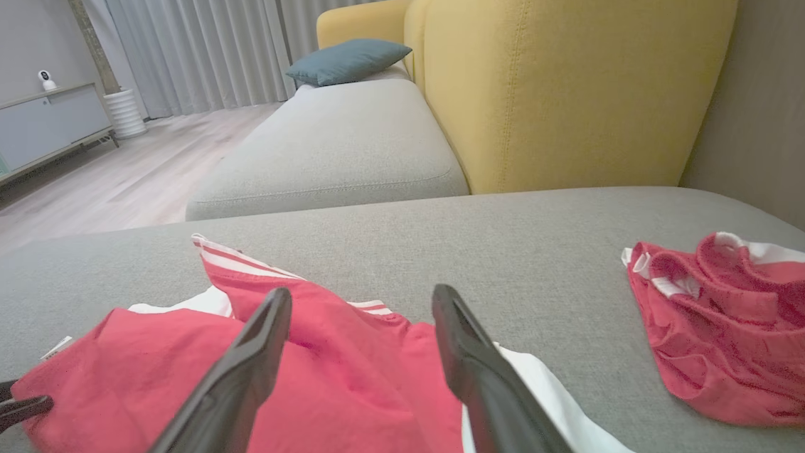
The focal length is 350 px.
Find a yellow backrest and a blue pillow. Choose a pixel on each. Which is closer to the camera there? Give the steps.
Yellow backrest: pixel (566, 71), depth ≈ 45.8 cm
Blue pillow: pixel (351, 60), depth ≈ 156.9 cm
Depths: 45.8 < 156.9
Closer: yellow backrest
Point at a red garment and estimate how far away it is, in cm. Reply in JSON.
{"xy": [724, 295], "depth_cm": 19.7}
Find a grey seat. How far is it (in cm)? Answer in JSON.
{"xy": [522, 249], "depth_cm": 33.0}
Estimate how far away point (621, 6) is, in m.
0.411
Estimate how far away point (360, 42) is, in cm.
170.7
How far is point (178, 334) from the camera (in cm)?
20.5
